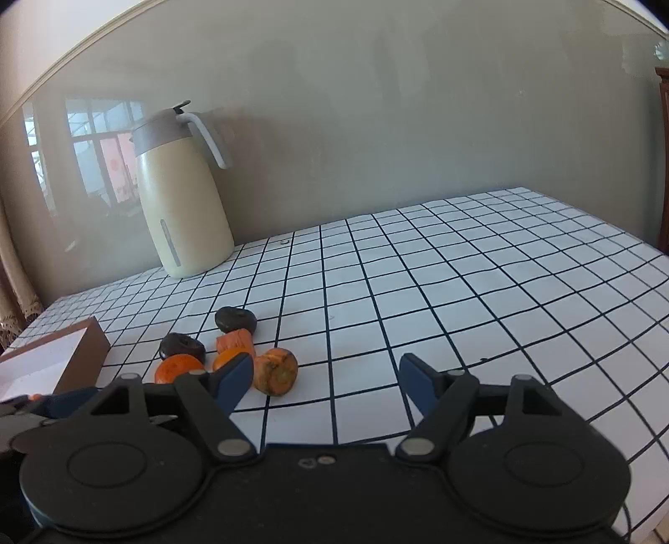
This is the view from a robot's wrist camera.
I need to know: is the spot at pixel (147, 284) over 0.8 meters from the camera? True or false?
False

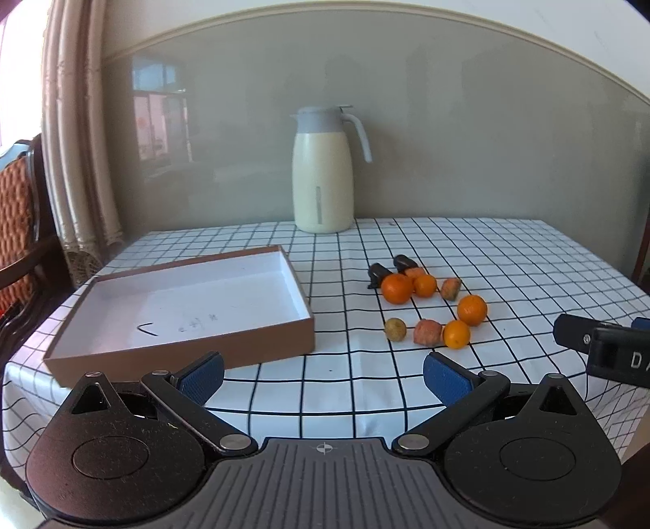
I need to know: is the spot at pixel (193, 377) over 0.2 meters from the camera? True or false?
False

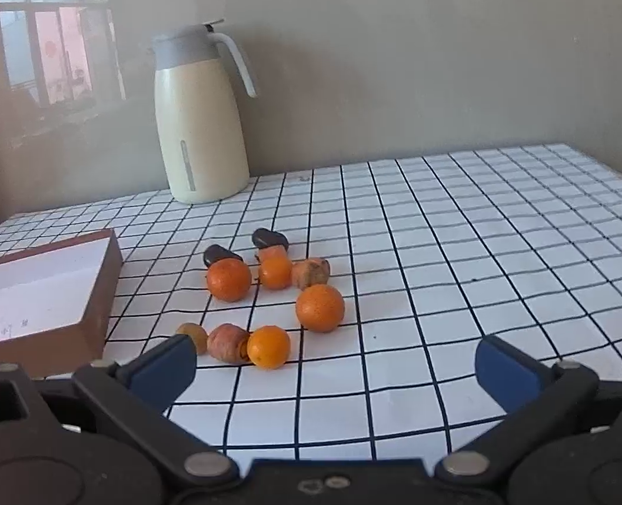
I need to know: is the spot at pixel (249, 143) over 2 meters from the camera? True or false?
False

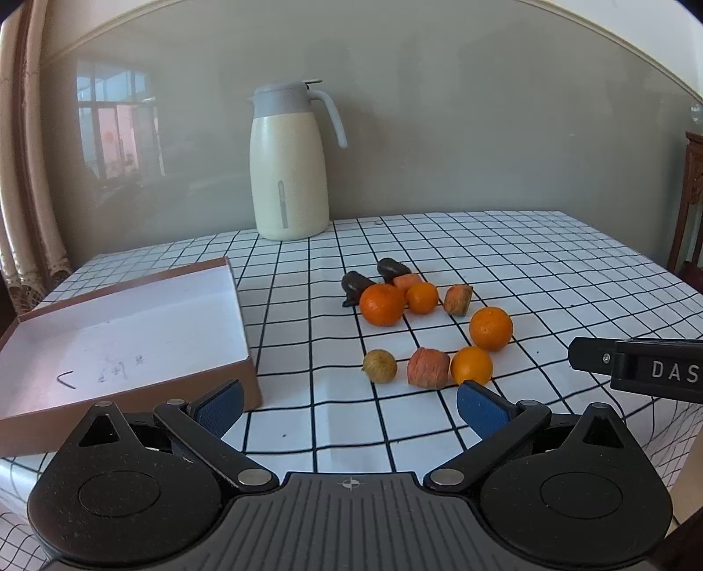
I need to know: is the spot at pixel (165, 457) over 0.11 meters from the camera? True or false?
False

